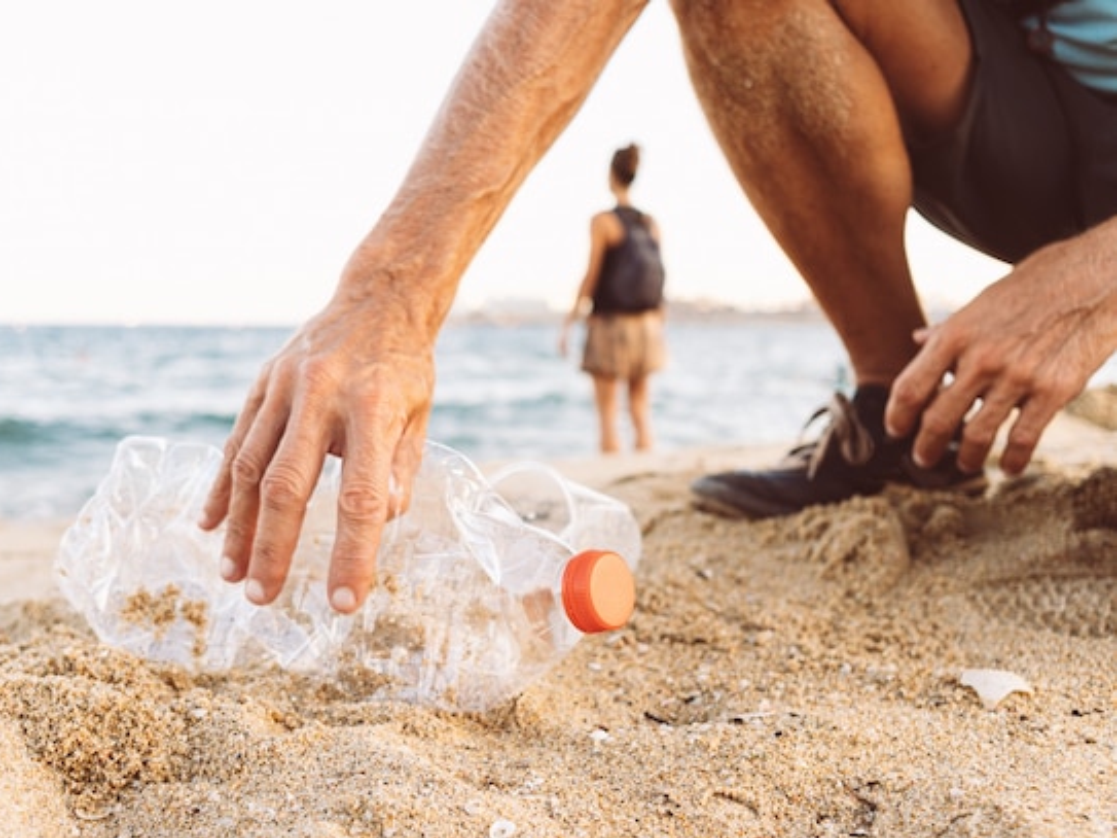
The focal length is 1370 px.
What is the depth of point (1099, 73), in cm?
107.1
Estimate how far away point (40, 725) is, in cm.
83.5
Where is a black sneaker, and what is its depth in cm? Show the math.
Pixel: (834, 466)
Opposite edges: (694, 493), (955, 445)
Apparent size = sqrt((955 - 694)^2 + (493 - 445)^2) = 265 px
Real size ≈ 25.0 cm
Distance = focal length * real size / apparent size = 1370 * 25.0 / 265 = 129.2 cm
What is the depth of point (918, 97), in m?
1.16
